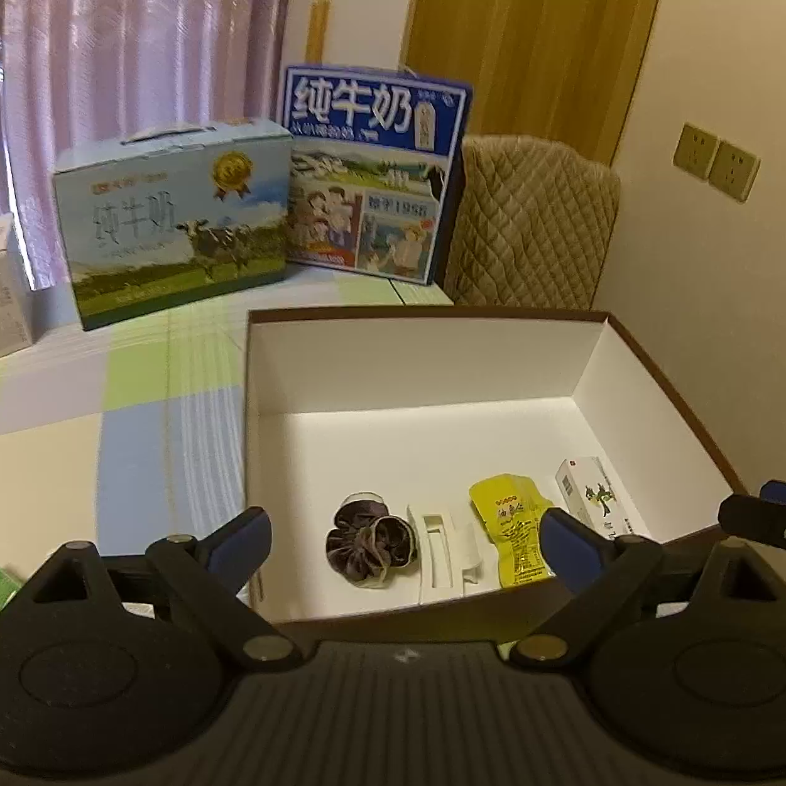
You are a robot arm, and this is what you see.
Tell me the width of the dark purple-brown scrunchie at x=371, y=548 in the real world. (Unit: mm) 58
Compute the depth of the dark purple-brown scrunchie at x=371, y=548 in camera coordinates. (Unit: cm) 30.3
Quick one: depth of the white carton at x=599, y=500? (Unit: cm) 37.8
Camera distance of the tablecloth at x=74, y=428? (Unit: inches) 14.6
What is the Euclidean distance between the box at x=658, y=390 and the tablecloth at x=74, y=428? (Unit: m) 0.548
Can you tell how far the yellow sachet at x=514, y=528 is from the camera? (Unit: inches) 14.1
